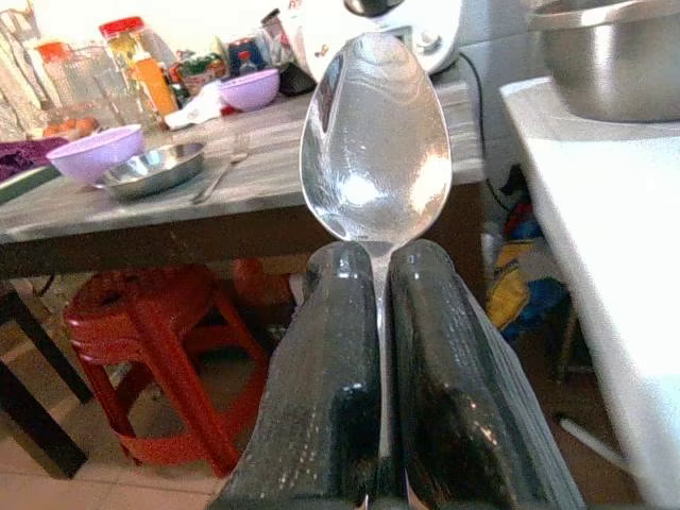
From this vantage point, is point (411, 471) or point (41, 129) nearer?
point (411, 471)

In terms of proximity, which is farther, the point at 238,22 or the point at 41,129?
the point at 41,129

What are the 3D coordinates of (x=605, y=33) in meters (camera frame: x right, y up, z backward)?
(0.220, 0.179, -0.355)

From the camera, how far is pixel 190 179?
0.567 m

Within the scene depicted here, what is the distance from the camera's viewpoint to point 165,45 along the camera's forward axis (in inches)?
41.77

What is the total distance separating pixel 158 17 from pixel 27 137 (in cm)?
62.0

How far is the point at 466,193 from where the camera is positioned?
41.1 cm

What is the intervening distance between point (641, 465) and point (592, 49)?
343 mm

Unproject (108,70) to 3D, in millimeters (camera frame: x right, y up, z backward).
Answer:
(-583, 451, -1081)

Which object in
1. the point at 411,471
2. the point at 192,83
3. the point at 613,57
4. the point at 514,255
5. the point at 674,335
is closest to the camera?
the point at 411,471

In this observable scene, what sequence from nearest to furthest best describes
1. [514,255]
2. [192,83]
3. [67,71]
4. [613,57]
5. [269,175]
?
1. [613,57]
2. [269,175]
3. [514,255]
4. [192,83]
5. [67,71]

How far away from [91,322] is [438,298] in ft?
3.067

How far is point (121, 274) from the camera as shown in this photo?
3.139 feet

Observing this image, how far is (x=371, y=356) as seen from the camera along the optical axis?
0.062m

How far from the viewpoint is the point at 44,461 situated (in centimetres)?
105.2

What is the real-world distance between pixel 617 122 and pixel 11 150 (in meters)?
0.985

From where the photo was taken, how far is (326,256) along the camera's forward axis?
0.090 metres

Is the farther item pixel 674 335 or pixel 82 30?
pixel 82 30

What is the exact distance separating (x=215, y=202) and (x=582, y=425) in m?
0.864

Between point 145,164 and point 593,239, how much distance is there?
1.917ft

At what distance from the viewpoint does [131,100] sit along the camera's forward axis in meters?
1.055

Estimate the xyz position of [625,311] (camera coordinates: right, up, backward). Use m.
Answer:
(0.133, -0.029, -0.199)

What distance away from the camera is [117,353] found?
2.848ft
